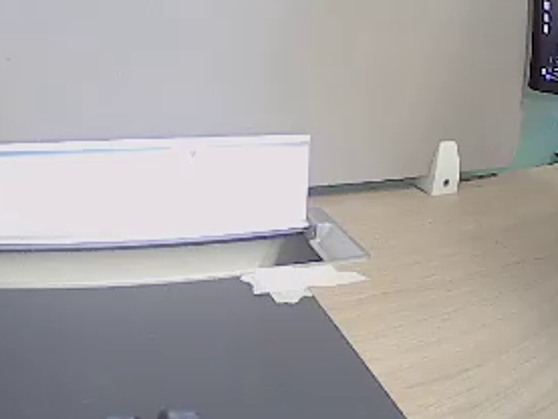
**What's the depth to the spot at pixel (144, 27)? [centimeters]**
44.1

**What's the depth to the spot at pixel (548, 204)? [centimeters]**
60.4

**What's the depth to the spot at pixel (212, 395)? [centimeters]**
29.9

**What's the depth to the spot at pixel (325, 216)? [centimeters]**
54.6

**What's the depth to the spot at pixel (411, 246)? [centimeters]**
49.3

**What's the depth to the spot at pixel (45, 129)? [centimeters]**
44.7

